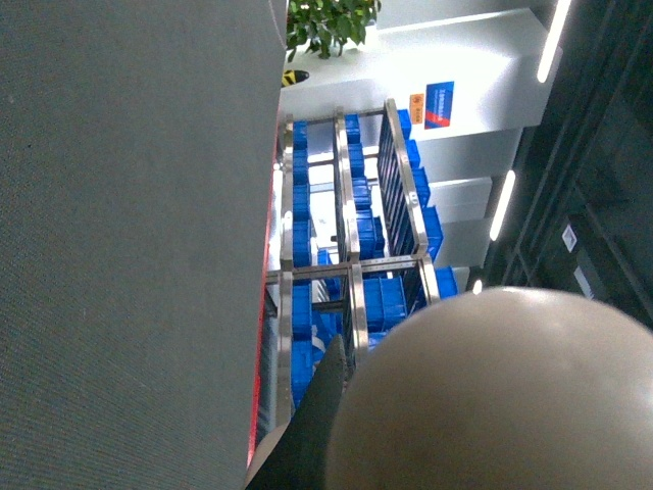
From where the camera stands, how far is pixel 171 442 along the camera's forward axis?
33.4 centimetres

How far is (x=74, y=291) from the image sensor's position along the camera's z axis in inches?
9.85

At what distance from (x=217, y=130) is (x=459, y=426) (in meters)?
0.576

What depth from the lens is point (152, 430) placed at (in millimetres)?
310

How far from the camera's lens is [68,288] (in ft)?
0.806

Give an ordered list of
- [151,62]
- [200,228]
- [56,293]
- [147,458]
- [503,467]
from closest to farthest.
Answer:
[503,467]
[56,293]
[147,458]
[151,62]
[200,228]

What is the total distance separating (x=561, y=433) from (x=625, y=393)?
1.2 cm

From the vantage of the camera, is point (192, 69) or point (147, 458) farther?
point (192, 69)

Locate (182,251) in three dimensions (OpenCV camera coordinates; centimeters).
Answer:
(-15.3, -0.2, 40.4)

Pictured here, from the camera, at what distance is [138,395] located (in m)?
0.298

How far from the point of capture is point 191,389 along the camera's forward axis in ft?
1.251

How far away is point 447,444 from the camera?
6.5 centimetres

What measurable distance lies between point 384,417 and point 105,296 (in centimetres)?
26.3

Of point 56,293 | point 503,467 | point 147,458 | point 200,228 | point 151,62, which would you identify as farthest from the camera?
point 200,228

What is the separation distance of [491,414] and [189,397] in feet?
1.197

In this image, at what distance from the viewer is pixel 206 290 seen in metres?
0.451

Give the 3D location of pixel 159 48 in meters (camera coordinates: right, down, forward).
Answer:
(-0.181, -0.209, 0.414)

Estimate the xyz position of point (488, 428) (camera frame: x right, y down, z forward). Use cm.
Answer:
(2.3, 2.7, 6.4)

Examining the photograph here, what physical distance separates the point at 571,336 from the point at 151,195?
0.359 m

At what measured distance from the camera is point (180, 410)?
0.354 m

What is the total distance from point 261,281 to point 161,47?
0.377 meters

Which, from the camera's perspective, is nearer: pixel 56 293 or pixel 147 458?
pixel 56 293

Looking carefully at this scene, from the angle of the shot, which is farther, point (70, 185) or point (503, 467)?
point (70, 185)
